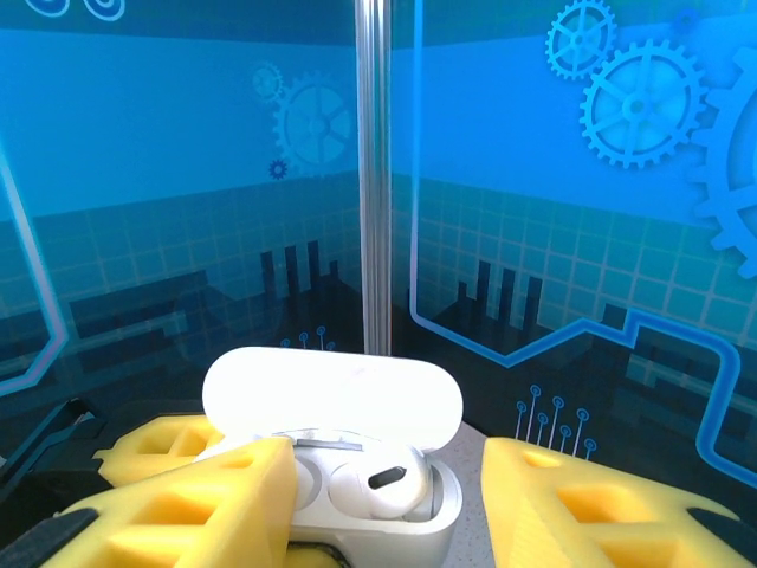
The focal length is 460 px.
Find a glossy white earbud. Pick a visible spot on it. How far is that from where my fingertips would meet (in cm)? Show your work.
Where the fingertips would meet: pixel (387, 460), depth ~ 9.3 cm
Glossy white earbud: pixel (379, 479), depth ~ 9.8 cm
Forward = object depth - fingertip depth = 9.8 - 9.3 = 0.5 cm
Right of the fingertips ~ -0.2 cm
Down from the fingertips ~ 0.6 cm
Straight-line distance = sqrt(forward**2 + right**2 + down**2) = sqrt(0.5**2 + (-0.2)**2 + 0.6**2) = 0.8 cm
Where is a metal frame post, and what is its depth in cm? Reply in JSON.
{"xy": [373, 166], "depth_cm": 79.0}
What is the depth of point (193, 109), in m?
0.601
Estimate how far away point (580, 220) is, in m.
0.567
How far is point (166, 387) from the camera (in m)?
0.688
